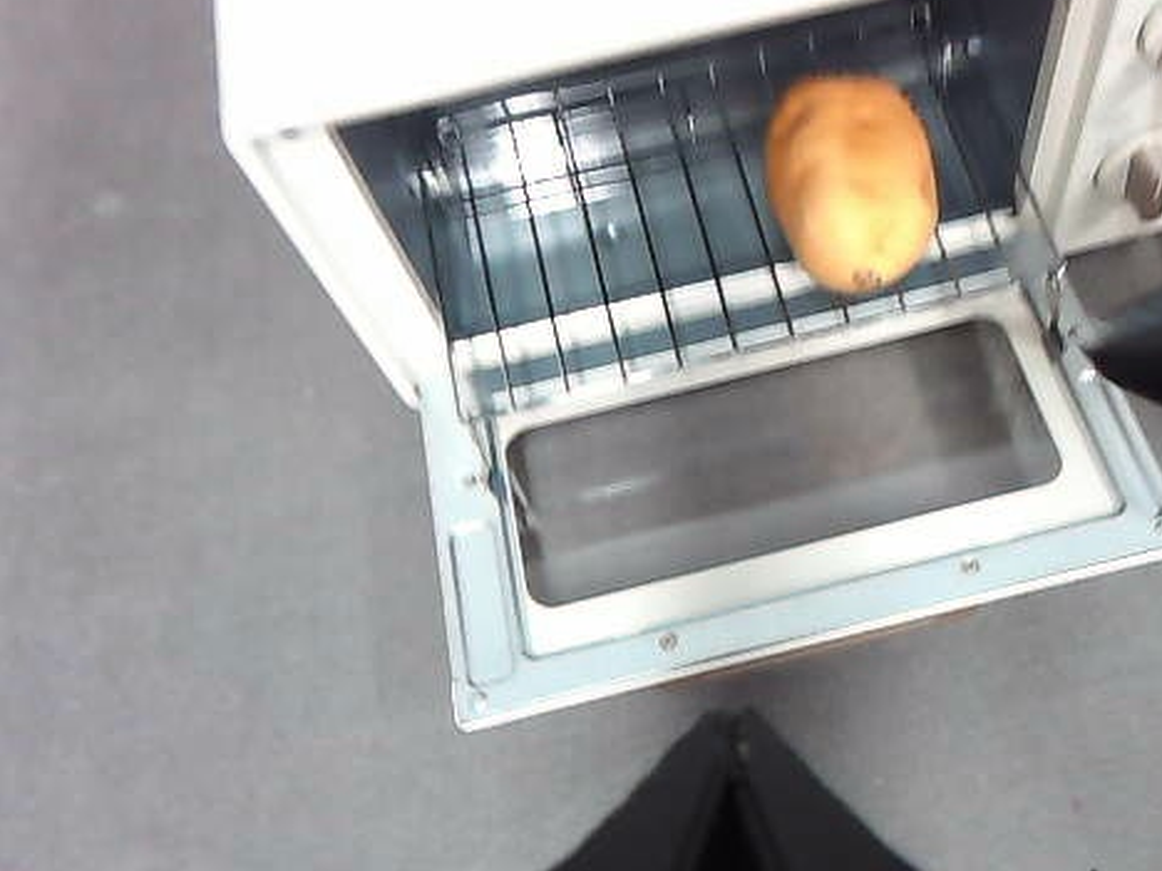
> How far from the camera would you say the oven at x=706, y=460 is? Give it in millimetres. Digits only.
516
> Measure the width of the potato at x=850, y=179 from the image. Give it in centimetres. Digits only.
6.2
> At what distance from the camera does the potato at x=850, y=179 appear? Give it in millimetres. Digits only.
407
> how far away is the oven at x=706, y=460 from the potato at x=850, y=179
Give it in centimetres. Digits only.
15.4
